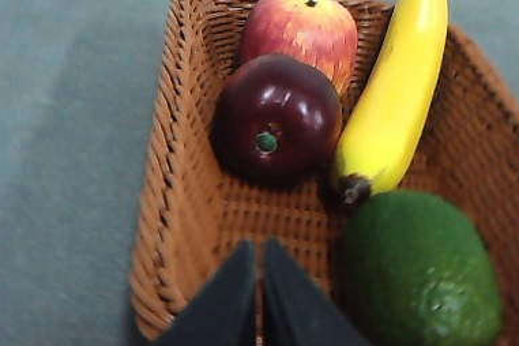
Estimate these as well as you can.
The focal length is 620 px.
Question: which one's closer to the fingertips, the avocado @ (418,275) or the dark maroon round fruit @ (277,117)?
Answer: the avocado

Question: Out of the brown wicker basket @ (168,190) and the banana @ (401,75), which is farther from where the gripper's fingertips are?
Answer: the banana

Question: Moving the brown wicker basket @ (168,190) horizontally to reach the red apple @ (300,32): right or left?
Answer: right

